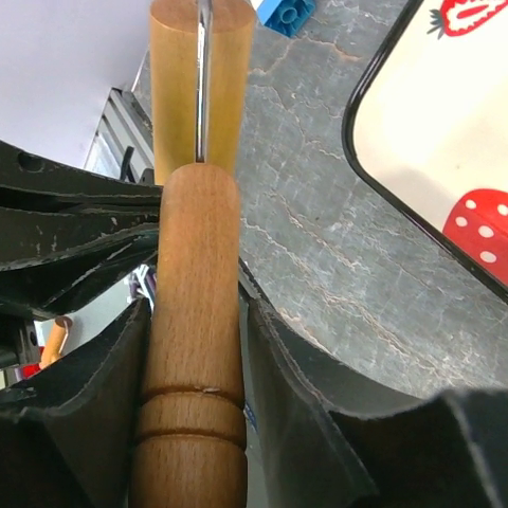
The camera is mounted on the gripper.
If the jaws kept going straight ahead, would they pass within 2.2 centimeters of the wooden roller at (181, 57)?
1) Yes
2) No
2) No
I'm aiming for the white strawberry-print rectangular tray at (500, 126): left or right from here?
1) right
2) left
1) right
Given the gripper's current pointing direction, how far ahead of the fingertips is the white strawberry-print rectangular tray at (500, 126)?
1) 22.6 centimeters
2) 12.2 centimeters
2) 12.2 centimeters
What distance lies between the handle at (187, 471) and the tips of the gripper?
1) 2.8 centimeters
2) 5.9 centimeters
2) 5.9 centimeters
